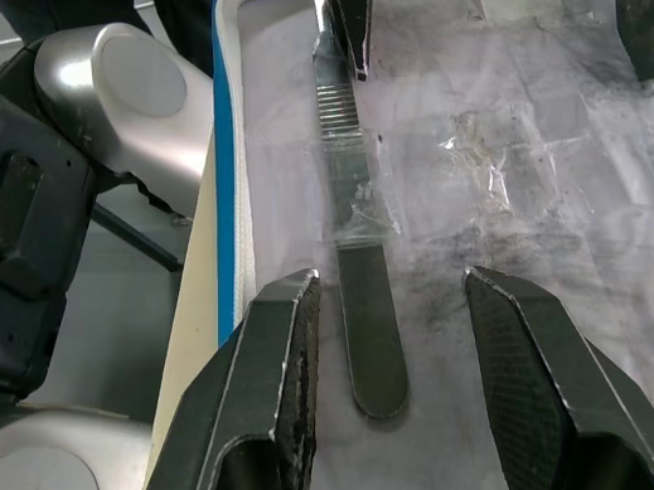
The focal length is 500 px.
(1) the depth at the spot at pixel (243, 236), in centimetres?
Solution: 10.8 centimetres.
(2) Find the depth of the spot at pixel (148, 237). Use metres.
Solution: 0.872 metres.
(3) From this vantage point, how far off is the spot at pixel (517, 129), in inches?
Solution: 4.8 inches.
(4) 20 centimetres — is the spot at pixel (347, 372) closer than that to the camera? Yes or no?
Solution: Yes.
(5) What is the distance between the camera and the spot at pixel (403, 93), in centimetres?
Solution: 12.7 centimetres.
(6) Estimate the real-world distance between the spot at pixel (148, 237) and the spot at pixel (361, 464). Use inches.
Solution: 33.3 inches.
